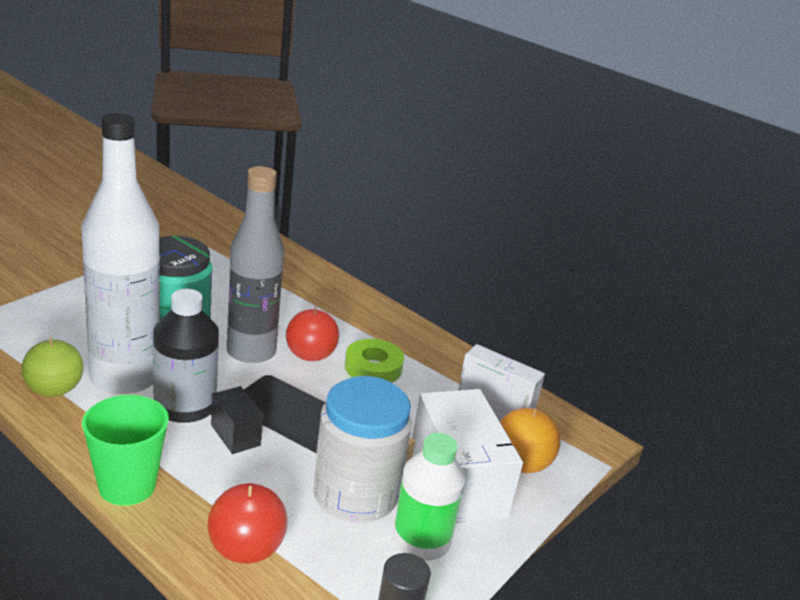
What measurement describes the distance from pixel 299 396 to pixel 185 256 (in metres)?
0.201

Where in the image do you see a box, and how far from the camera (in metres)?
(501, 381), 0.994 metres

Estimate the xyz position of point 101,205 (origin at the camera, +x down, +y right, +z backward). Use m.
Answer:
(-0.093, -0.294, -0.892)

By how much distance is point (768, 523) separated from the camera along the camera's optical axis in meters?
2.138

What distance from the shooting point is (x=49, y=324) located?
1.083 m

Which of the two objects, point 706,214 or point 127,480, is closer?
point 127,480

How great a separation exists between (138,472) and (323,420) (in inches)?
6.87

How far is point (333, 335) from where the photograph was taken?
3.500 feet

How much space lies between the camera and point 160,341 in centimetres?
91.8

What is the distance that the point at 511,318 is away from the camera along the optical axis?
9.166ft

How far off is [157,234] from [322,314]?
22.9cm

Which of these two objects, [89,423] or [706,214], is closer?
[89,423]

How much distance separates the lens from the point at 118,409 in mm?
862

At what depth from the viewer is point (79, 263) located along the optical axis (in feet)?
3.981

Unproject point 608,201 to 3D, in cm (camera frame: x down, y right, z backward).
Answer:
(-40.2, 85.1, -370.1)

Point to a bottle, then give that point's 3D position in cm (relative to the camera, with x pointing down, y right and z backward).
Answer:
(429, 499), at (17.7, 2.6, -80.2)

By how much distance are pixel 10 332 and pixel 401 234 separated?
2.197 metres

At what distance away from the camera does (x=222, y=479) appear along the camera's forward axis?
0.897 metres

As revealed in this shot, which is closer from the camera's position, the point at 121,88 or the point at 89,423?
the point at 89,423
